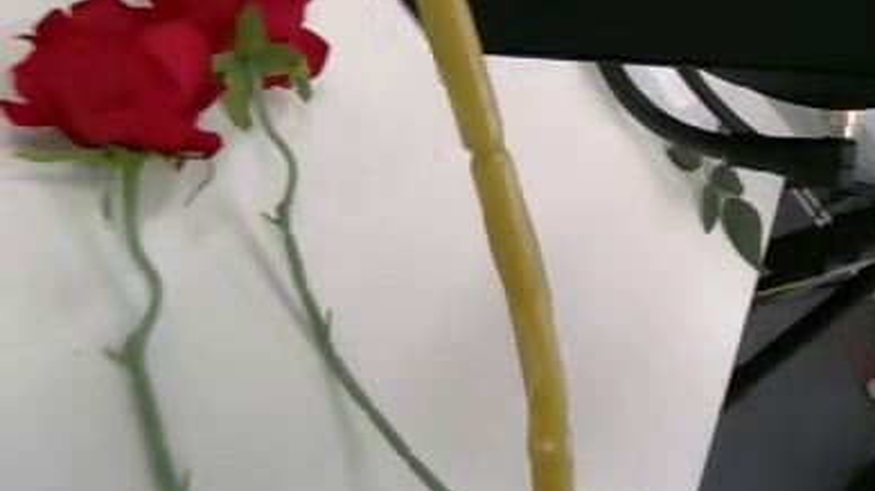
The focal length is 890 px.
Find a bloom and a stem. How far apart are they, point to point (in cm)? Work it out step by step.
Bloom: pixel (102, 68), depth ≈ 34.7 cm
Stem: pixel (170, 489), depth ≈ 34.9 cm
Offset in the image plane ≈ 17.0 cm
Depth offset = 34.9 − 34.7 = 0.2 cm
Straight-line distance = √(offset in the image plane² + depth offset²) = √(17.0² + 0.2²) = 17.0 cm
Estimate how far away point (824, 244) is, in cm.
110.3
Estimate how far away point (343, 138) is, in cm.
50.9
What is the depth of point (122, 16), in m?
0.358
